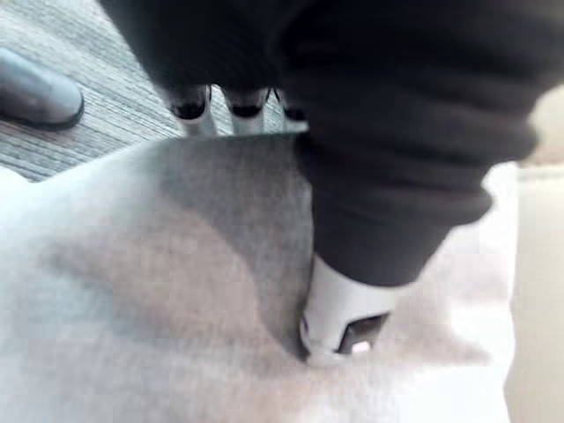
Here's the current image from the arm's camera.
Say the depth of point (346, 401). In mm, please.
90
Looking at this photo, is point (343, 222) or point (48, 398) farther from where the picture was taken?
point (48, 398)
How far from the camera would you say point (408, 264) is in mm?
65
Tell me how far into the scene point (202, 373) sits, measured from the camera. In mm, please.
91
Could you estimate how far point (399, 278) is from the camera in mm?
67
